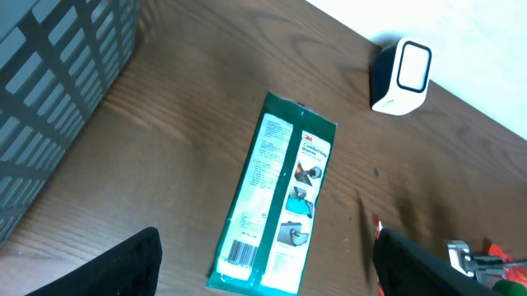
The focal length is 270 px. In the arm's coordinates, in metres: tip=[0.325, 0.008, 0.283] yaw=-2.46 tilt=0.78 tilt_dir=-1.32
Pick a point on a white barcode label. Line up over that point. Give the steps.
White barcode label: at (242, 255)
Going straight down, the gripper lands at: (180, 220)
Gap right in the picture ~ 0.084 m
Gap up in the picture ~ -0.046 m
Picture right, in the arm's axes = (cos(yaw), sin(yaw)) = (cos(-2.46), sin(-2.46)) = (-0.777, -0.630)
Picture up, in the arm's axes = (-sin(yaw), cos(yaw)) = (0.630, -0.777)
Move = gap right * picture right + gap up * picture up = 0.084 * (-0.777, -0.630) + (-0.046) * (0.630, -0.777) = (-0.094, -0.017) m
Goal = tip + move = (0.325, 0.008) + (-0.094, -0.017) = (0.231, -0.009) m
Length of the move = sqrt((-0.094)**2 + (-0.017)**2) = 0.096 m
Already lined up (within 0.02 m)? 0.096 >= 0.02, so no
